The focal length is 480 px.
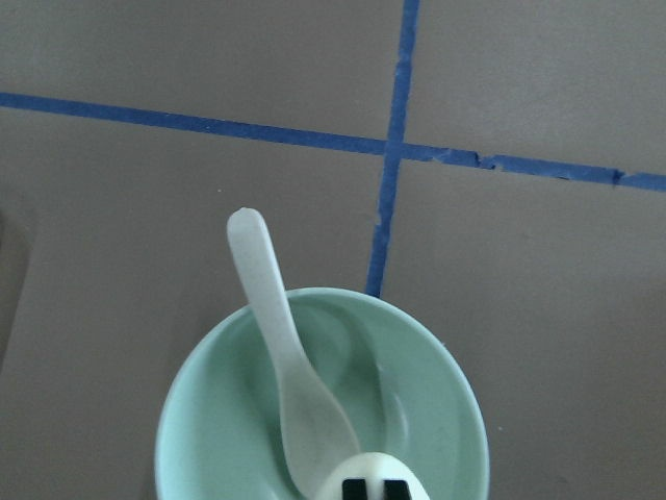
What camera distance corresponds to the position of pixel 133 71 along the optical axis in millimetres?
306

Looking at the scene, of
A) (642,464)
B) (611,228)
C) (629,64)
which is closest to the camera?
(642,464)

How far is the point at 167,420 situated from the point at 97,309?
0.311ft

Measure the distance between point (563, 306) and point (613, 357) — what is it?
0.035m

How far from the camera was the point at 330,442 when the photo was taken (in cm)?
23.6

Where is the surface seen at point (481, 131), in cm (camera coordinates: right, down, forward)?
(8.7, -6.9, 28.4)

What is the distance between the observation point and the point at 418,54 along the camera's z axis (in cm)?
29.8

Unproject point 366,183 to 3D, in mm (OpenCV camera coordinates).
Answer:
(19, -38, 280)

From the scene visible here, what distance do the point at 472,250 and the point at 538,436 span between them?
0.333ft

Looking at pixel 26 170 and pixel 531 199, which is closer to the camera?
pixel 531 199

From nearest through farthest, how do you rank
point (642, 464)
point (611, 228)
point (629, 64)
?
point (642, 464) → point (611, 228) → point (629, 64)

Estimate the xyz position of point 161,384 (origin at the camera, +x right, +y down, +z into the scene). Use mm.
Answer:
(-94, 74, 261)

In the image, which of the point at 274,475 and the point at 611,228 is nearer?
the point at 274,475

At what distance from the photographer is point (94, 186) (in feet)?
0.950

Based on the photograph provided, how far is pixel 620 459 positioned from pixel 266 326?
0.622 ft

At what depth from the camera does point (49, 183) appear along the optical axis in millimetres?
292

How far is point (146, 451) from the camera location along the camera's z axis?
0.254 m

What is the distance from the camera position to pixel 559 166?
0.907ft

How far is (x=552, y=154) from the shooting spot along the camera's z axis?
27.8 cm

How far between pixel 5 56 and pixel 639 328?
418mm

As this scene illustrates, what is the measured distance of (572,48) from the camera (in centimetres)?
29.3

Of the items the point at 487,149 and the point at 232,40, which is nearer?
the point at 487,149

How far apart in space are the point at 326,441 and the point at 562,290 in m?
0.149
